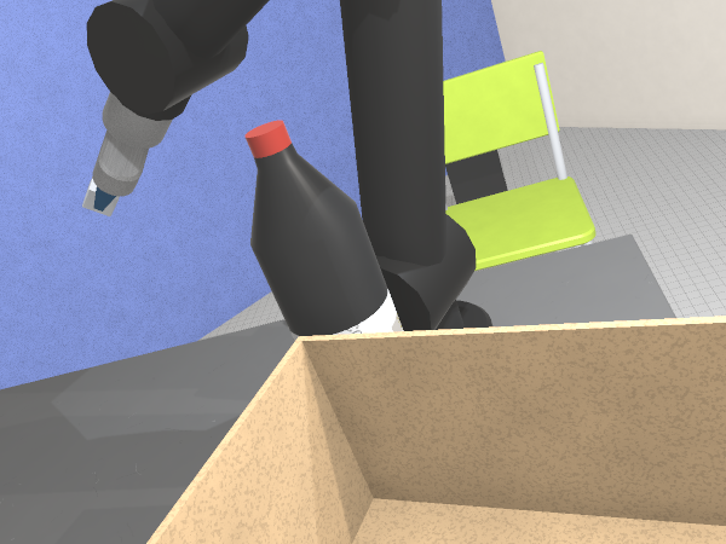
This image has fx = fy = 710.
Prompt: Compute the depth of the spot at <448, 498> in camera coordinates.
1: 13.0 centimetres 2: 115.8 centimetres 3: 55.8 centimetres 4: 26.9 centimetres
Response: 3

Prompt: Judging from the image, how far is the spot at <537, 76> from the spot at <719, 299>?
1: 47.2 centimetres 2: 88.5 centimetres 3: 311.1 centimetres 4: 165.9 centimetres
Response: 2

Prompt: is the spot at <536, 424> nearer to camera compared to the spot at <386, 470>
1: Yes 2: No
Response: 1

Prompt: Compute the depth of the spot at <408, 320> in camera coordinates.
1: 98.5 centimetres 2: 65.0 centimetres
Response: 2

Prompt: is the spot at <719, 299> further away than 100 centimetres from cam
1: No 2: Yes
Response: 2

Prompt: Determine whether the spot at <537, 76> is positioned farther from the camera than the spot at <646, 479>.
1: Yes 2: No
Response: 1

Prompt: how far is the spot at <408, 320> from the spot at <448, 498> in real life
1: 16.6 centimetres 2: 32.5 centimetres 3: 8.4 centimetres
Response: 1

